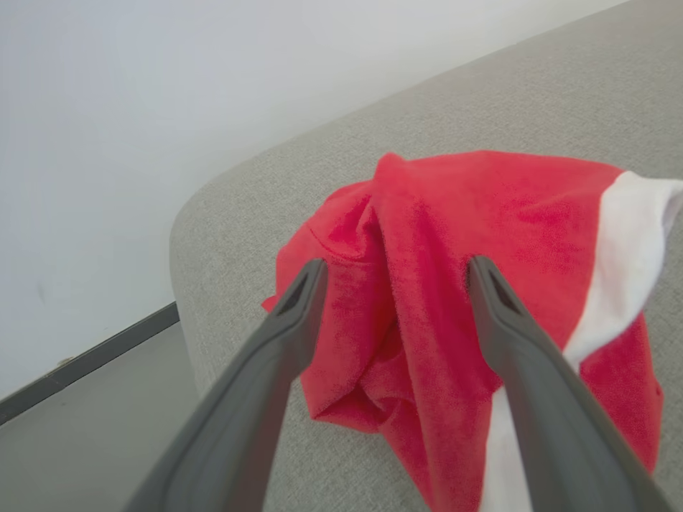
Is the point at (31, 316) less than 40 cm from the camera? No
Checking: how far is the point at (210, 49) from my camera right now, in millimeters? Approximately 511 mm
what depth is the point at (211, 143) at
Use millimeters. Approximately 600 mm
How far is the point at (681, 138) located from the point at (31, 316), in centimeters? Approximately 90.2 cm
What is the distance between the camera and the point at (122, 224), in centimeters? Approximately 61.5 cm
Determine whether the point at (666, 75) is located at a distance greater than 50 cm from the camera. No
